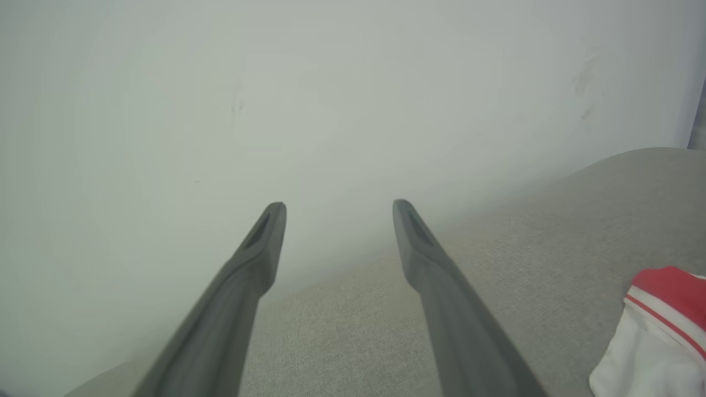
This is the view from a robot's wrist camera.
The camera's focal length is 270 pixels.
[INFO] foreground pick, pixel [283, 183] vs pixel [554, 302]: Pixel [554, 302]
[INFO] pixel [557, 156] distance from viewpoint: 65 centimeters
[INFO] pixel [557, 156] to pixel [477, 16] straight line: 40 centimeters
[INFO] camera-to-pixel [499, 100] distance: 55 centimeters
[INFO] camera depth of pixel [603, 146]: 69 centimeters
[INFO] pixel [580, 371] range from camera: 20 centimeters
